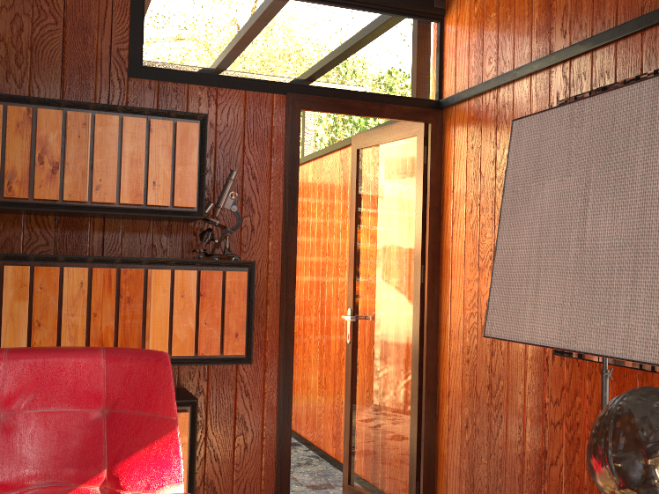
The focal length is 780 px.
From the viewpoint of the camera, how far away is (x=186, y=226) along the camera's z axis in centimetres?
318

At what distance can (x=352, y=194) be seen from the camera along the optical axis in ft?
13.6

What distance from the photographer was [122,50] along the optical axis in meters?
3.11

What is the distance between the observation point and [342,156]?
15.8 ft

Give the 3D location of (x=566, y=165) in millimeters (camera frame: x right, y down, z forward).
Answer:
(263, -91, 860)

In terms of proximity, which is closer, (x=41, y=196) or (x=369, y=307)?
(x=41, y=196)

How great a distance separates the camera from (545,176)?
894 mm

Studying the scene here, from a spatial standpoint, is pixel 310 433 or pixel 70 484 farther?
pixel 310 433

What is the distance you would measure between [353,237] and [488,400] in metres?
1.31

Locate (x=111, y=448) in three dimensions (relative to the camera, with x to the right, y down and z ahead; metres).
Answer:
(-0.54, 0.50, 1.97)

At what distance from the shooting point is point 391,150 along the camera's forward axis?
3.86m

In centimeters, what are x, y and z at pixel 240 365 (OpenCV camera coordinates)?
(-36, 49, 324)

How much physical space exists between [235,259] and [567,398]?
131 cm

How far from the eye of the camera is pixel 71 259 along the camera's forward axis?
275 centimetres

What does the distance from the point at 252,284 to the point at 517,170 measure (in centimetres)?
209

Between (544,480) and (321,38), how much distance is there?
2026 millimetres

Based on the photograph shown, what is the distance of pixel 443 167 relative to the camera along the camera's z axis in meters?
3.55

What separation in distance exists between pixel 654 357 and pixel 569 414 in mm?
2046

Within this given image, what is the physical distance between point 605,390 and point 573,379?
5.60 feet

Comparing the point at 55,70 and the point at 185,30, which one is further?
the point at 185,30

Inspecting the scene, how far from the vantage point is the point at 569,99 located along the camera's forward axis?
258cm

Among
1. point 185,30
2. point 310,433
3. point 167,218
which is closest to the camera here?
point 167,218

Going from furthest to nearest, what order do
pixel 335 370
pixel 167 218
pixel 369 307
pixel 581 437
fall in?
pixel 335 370 > pixel 369 307 > pixel 167 218 > pixel 581 437
